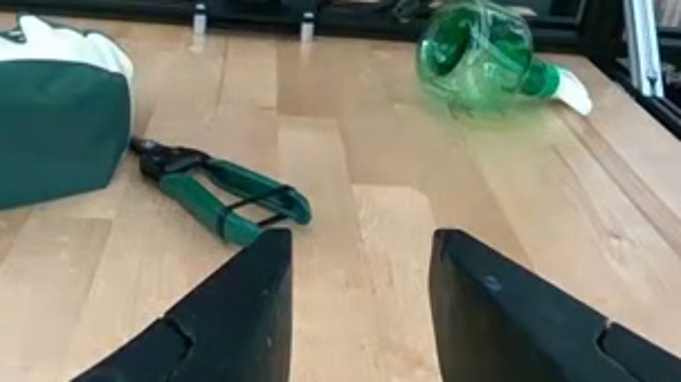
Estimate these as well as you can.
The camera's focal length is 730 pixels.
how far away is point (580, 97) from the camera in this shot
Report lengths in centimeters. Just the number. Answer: 64.7
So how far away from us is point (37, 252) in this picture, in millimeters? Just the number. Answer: 374
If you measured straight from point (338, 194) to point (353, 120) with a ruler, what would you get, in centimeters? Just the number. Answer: 11.8
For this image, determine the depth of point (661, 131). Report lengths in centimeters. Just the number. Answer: 63.1
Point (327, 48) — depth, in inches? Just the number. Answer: 28.3
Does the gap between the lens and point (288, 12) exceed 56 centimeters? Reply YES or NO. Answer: YES.
